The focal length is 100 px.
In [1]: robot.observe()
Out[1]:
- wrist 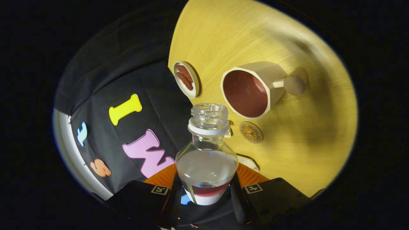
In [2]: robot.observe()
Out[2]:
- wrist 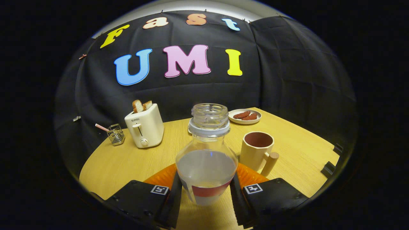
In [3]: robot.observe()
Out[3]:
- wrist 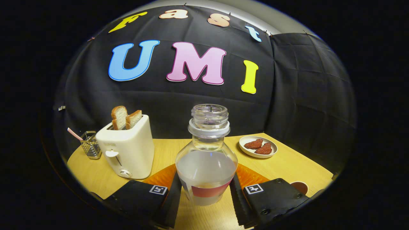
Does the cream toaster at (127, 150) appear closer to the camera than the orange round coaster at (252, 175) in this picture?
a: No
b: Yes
a
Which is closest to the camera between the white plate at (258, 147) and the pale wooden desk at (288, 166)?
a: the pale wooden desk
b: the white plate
a
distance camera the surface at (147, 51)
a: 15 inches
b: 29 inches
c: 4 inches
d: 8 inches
a
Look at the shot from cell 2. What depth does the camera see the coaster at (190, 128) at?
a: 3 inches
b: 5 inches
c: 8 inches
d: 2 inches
a
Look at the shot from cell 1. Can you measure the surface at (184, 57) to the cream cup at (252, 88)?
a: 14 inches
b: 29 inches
a
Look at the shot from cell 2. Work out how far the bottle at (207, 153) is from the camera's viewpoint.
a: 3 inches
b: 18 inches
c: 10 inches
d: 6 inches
a
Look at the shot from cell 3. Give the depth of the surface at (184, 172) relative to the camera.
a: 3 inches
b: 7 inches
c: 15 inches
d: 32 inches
a
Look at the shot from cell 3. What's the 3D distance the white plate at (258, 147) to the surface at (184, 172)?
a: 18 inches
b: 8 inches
a
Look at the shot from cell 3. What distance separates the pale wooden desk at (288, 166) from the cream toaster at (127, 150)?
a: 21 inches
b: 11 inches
a
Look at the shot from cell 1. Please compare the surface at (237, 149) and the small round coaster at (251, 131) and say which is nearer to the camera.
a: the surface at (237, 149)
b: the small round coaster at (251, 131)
b
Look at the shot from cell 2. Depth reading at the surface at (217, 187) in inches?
3 inches
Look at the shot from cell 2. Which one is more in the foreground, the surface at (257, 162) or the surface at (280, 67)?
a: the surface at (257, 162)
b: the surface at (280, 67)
a
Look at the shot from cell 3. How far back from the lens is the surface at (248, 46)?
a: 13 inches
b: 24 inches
b
